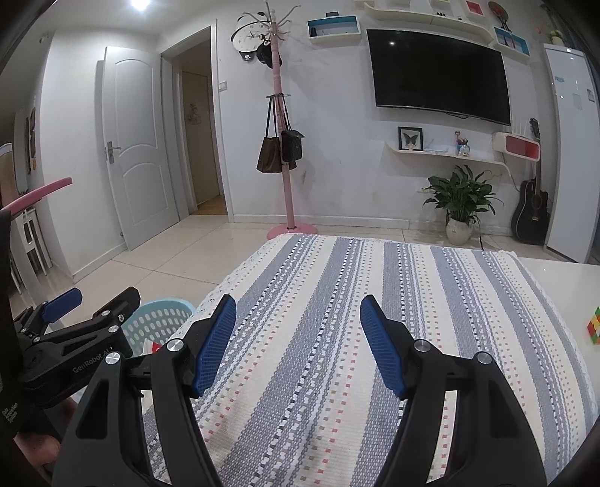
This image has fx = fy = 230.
### Give me the range from the camera to the potted plant seen at <459, 202>. Roughly is fine.
approx. 4 ft

### The striped woven tablecloth seen at <337, 337> and the flat television seen at <438, 75>: how much farther off is the second one? Roughly is fine.
approx. 2 ft

### What's the depth of the pink coat stand seen at <279, 124> in this frame? Roughly is fine.
approx. 4 ft

### how far apart the striped woven tablecloth seen at <337, 337> and the TV wall seen at <337, 149>
Roughly is fine.
approx. 5 ft

